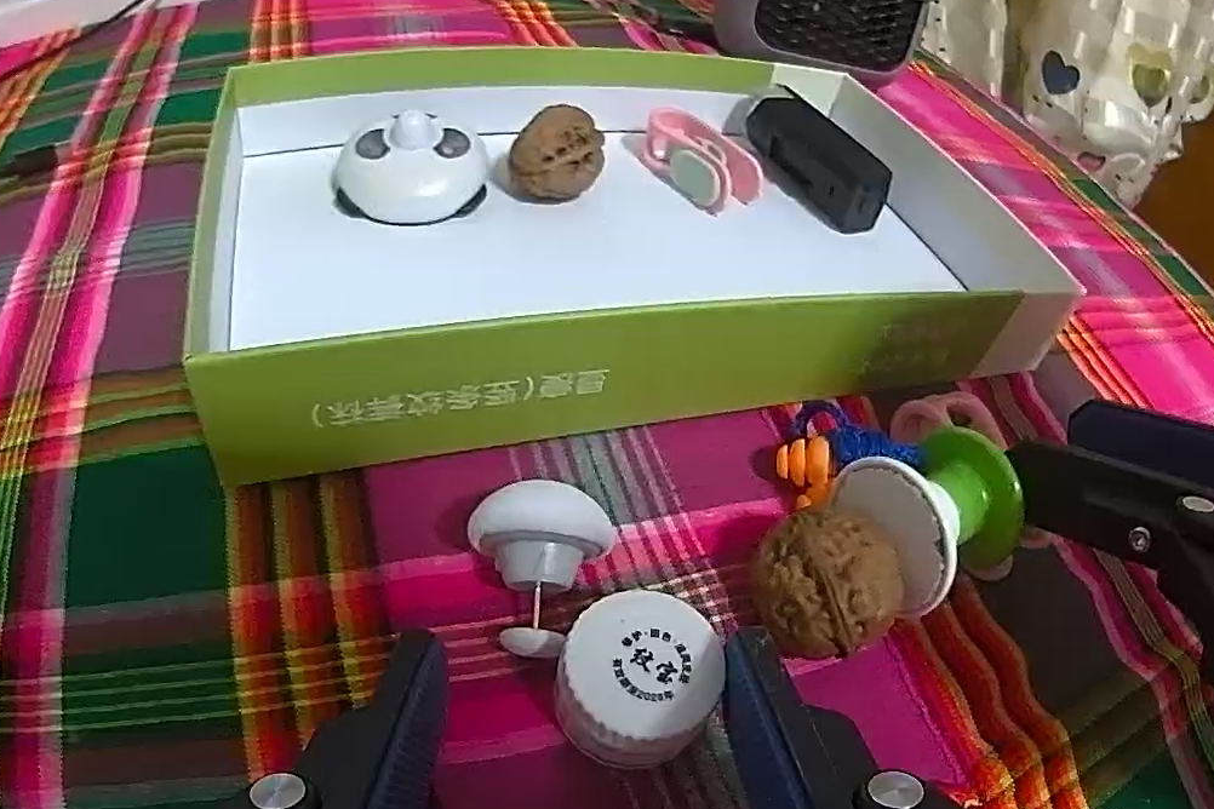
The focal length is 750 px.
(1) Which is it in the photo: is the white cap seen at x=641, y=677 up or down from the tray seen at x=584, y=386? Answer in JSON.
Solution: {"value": "down"}
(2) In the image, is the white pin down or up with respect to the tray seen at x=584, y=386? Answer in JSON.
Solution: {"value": "down"}
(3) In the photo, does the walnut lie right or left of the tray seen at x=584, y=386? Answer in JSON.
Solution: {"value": "right"}
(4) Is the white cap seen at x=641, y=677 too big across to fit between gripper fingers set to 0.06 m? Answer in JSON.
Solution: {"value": false}
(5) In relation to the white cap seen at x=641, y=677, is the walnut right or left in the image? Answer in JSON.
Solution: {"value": "right"}
